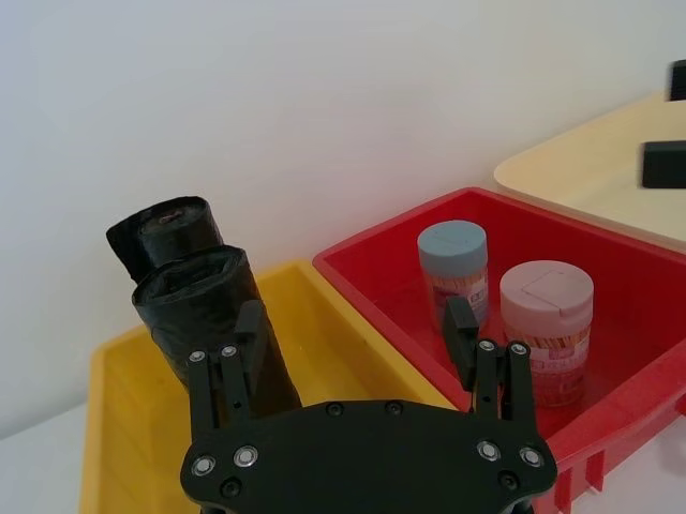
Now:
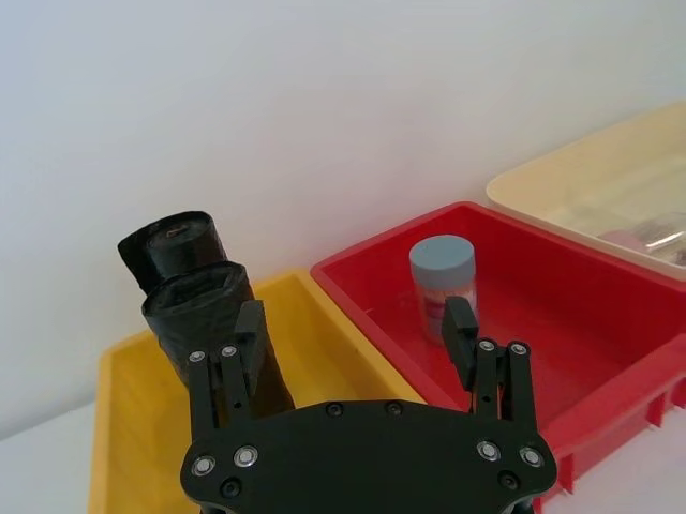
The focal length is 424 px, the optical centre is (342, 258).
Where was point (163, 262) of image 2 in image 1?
[155, 250]
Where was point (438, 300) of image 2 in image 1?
[448, 289]
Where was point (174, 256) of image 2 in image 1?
[167, 243]
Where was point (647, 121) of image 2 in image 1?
[660, 101]
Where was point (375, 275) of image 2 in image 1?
[381, 264]
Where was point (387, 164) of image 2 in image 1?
[391, 148]
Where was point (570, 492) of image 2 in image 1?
[599, 489]
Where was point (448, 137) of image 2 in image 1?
[454, 119]
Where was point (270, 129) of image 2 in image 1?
[268, 110]
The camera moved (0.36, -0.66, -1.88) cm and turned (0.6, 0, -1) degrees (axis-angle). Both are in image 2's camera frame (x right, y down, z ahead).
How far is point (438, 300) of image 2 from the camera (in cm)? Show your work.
Same point in image 1: (448, 289)
Lens distortion: small
With the camera's turn undone = (448, 289) rotated by (-0.6, 0, 1) degrees = (447, 295)
Disparity in x = 447 − 438 = 9 px, too small to triangulate
Depth ≈ 33.2 cm
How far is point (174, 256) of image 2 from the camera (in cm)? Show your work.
Same point in image 1: (167, 243)
Lens distortion: small
With the camera's turn undone = (167, 243) rotated by (-0.6, 0, 1) degrees = (167, 244)
Disparity in y = 244 − 256 = -12 px
Pixels from centre = 244 − 258 = -14 px
Depth = (focal length × move down − pixels from centre × move ahead) ÷ disparity = (424 × (-0.66) − (-14) × (-1.88)) ÷ (-12) = (-279.84 − 26.32) ÷ (-12) = -306.16 ÷ (-12) = 25.5 cm
